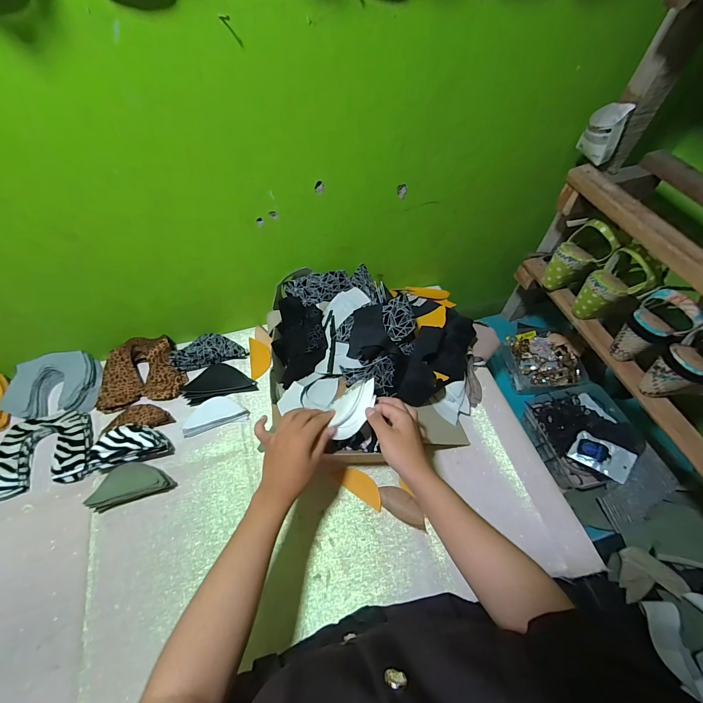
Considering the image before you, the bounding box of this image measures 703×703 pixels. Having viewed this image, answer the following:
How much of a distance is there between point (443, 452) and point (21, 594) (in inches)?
27.61

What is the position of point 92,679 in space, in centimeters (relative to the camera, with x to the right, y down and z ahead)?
(-34.9, 44.3, 45.5)

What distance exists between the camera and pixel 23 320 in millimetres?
615

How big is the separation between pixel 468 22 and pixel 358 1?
0.15 meters

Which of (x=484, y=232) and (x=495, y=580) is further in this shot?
(x=484, y=232)

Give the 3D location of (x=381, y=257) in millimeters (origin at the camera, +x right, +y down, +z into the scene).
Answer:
(63, -198, 715)

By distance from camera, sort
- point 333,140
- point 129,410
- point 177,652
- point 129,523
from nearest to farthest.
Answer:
point 177,652 < point 333,140 < point 129,523 < point 129,410

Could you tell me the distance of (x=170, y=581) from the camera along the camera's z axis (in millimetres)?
513

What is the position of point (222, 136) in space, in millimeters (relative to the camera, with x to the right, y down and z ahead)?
(-174, -290, 455)

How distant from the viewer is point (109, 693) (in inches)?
17.47

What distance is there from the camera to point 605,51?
499 millimetres

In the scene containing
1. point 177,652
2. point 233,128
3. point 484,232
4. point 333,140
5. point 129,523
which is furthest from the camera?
point 484,232

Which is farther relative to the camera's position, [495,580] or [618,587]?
[618,587]

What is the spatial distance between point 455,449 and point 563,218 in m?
0.52

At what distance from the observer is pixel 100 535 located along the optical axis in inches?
21.57

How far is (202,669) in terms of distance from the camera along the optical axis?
290mm

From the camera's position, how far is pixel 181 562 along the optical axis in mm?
528

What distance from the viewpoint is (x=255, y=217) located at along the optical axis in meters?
0.56

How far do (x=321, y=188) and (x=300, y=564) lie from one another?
0.61 meters

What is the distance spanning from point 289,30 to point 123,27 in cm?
17.1

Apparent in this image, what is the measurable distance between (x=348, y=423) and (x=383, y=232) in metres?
0.39

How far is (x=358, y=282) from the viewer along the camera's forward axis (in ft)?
2.30

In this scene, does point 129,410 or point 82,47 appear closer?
point 82,47
